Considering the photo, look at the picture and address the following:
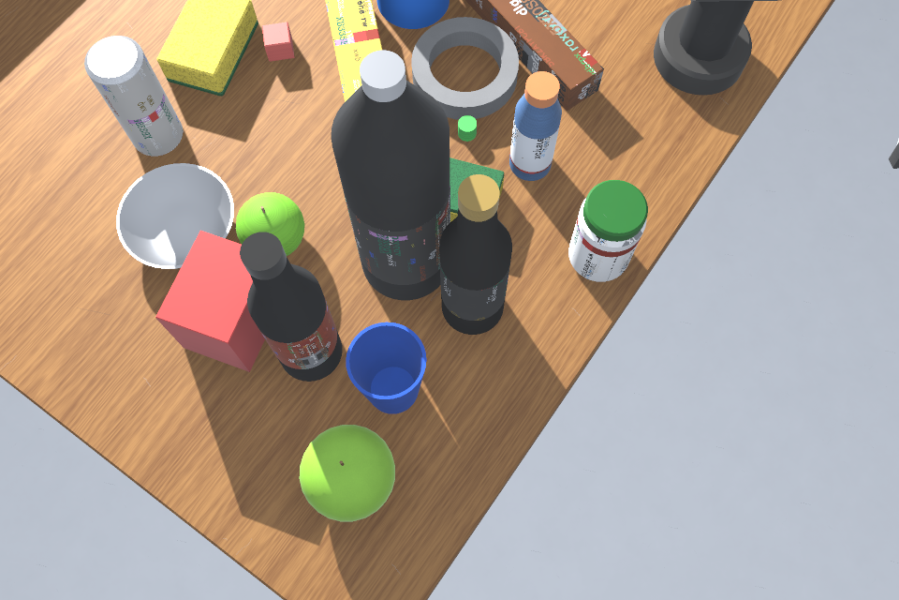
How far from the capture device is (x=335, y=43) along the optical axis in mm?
918

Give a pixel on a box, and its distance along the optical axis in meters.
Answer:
(213, 304), 0.765 meters

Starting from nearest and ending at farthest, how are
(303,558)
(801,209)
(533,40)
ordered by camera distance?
1. (303,558)
2. (533,40)
3. (801,209)

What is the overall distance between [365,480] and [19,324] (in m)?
0.39

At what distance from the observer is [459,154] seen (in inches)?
36.03

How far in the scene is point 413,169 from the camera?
0.64 m

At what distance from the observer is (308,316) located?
0.70 metres

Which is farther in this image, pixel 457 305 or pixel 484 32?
pixel 484 32

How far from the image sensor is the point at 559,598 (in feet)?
5.38

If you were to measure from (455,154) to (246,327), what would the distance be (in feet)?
0.94

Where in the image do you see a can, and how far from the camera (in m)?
[134,95], 0.816 m

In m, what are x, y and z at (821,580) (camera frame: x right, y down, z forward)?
(0.693, 0.522, 1.649)

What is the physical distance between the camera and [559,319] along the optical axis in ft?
2.79

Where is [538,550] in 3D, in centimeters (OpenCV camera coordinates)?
(16.9, 47.2, 167.1)

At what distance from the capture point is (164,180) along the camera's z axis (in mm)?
884

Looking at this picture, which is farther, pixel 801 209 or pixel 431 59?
pixel 801 209

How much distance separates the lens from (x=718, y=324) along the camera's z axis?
183.0 cm

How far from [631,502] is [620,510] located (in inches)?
1.09

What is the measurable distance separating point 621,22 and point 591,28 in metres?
0.03
